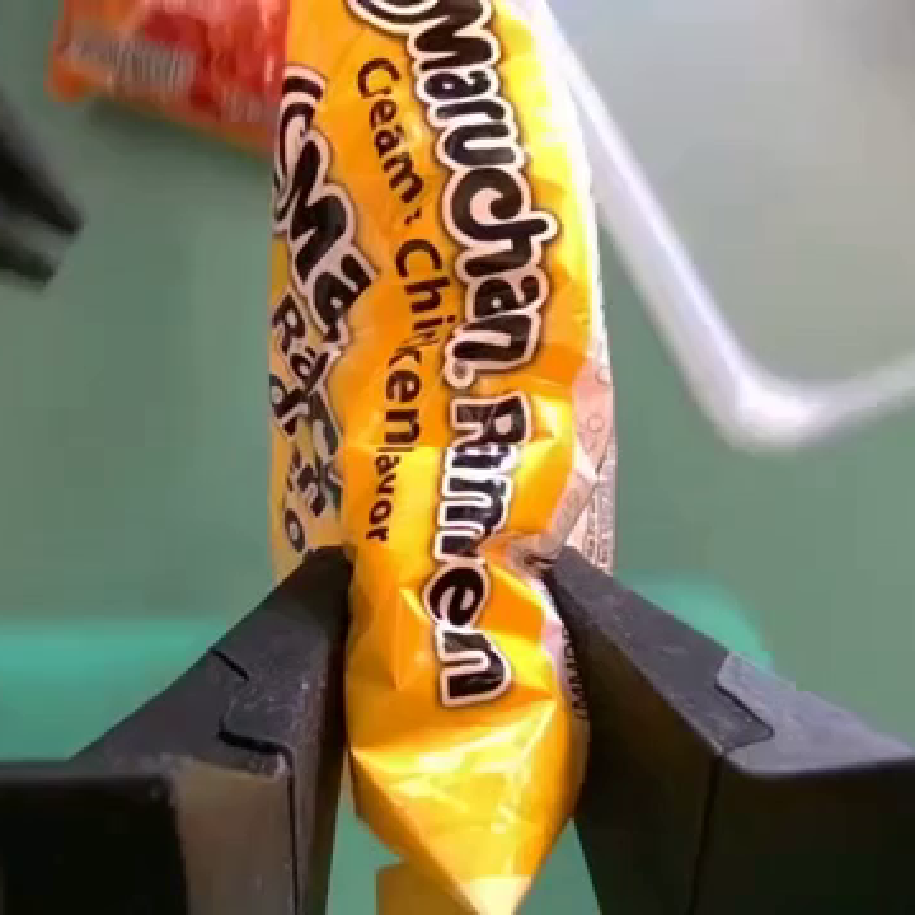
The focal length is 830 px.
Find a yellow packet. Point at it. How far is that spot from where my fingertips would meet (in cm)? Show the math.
Where the fingertips would meet: pixel (461, 598), depth ≈ 10.9 cm
Yellow packet: pixel (443, 392), depth ≈ 9.6 cm
Forward = object depth − fingertip depth = 9.6 − 10.9 = -1.3 cm
Right of the fingertips ≈ -0.3 cm
Down from the fingertips ≈ -2.6 cm
Distance = √(forward² + right² + down²) = √((-1.3)² + (-0.3)² + (-2.6)²) = 2.9 cm
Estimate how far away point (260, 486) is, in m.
0.288
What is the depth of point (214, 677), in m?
0.071
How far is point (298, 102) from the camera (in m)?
0.111
